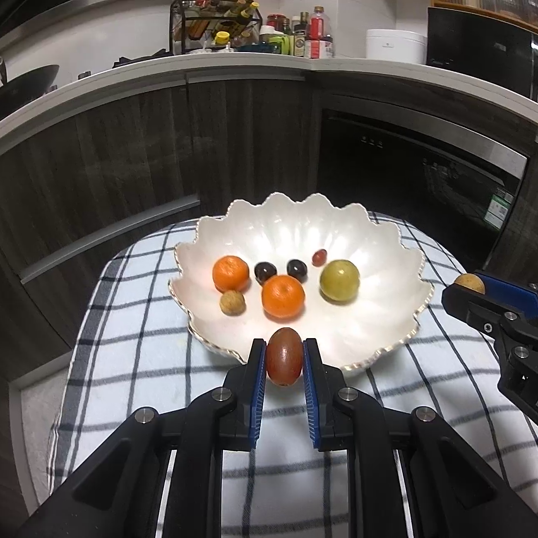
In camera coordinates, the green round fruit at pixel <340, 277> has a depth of 11 inches.
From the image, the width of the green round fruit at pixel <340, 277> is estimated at 2 inches.
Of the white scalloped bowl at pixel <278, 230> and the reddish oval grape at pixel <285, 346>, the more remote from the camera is the white scalloped bowl.
